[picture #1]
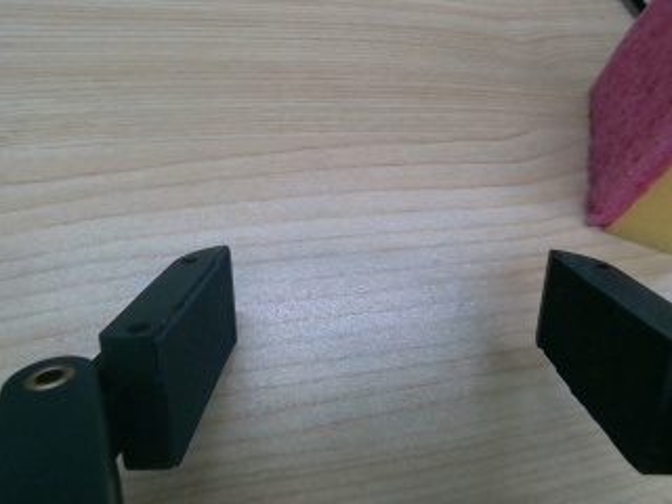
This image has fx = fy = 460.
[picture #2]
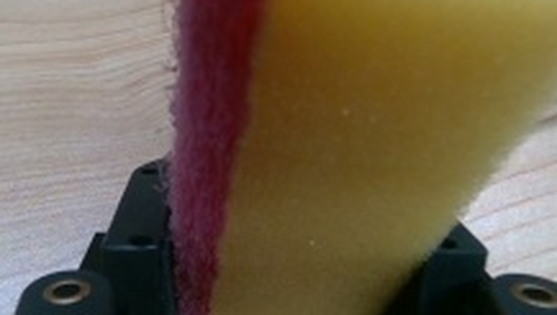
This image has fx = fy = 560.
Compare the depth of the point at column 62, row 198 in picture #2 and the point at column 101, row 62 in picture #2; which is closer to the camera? the point at column 62, row 198 in picture #2
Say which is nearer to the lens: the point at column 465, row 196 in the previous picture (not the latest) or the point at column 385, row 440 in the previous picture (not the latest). the point at column 385, row 440 in the previous picture (not the latest)
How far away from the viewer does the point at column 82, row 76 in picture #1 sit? 14.5 cm
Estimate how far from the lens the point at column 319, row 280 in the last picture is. 7.0 cm
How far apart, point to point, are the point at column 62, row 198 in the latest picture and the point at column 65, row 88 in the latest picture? 3.9 cm
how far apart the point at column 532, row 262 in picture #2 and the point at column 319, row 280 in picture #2 11.1 cm
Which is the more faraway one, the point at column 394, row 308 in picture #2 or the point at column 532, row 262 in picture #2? the point at column 532, row 262 in picture #2
